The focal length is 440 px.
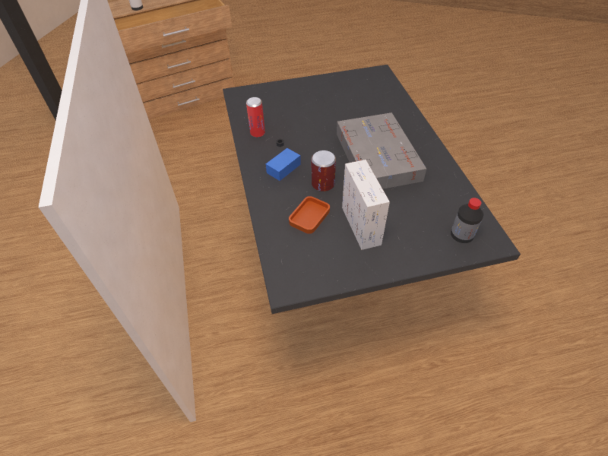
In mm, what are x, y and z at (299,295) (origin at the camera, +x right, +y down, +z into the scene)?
(-13, 174, 1139)

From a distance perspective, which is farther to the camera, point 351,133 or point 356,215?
point 351,133

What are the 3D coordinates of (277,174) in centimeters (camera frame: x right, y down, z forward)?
(-8.3, -17.1, 139.8)

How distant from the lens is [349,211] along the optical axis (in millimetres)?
1266

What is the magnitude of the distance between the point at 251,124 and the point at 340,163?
338 mm

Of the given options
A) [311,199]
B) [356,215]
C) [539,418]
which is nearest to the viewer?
[356,215]

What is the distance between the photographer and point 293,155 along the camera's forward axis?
143.2cm

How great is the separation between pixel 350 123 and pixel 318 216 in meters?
0.400

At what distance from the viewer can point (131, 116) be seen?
1.456 metres

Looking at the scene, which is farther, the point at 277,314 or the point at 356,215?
the point at 277,314

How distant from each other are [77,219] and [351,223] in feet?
2.377

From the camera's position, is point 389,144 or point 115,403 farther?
point 115,403

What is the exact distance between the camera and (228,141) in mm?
2535

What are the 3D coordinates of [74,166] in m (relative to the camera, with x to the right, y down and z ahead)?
(-0.435, -0.117, 0.830)

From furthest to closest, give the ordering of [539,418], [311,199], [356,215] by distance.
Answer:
[539,418] → [311,199] → [356,215]

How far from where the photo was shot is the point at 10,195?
228.3 centimetres

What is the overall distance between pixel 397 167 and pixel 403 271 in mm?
357

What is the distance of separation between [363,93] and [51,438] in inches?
66.27

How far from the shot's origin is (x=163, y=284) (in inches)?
57.05

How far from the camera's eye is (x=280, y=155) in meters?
1.434

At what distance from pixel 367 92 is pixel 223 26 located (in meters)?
1.077

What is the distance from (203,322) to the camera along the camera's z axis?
70.48 inches

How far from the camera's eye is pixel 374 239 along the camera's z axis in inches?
47.49
